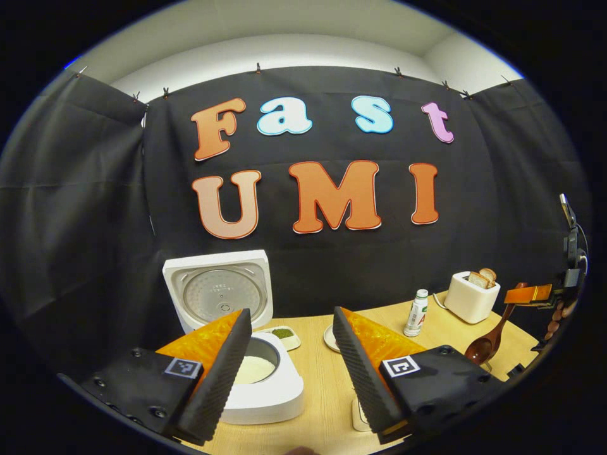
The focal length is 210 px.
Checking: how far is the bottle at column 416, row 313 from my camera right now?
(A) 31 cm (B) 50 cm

B

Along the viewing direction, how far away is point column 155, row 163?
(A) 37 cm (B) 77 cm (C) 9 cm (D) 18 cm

B

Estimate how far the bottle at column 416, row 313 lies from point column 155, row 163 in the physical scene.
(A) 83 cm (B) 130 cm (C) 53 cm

B

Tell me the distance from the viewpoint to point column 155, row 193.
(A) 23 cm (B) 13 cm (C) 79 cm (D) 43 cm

C

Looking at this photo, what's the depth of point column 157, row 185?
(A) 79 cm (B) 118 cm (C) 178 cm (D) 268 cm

A

